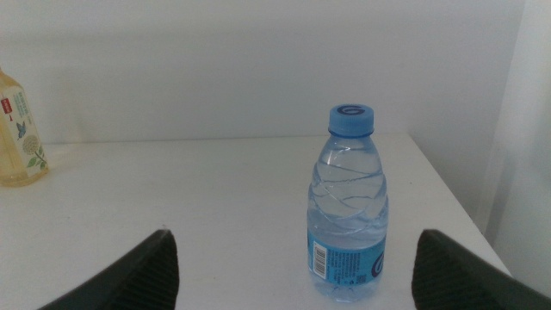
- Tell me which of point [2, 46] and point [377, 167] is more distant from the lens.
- point [2, 46]
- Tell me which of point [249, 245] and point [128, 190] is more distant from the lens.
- point [128, 190]
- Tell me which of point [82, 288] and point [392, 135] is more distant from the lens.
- point [392, 135]
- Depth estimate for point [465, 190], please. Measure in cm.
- 68.5 centimeters
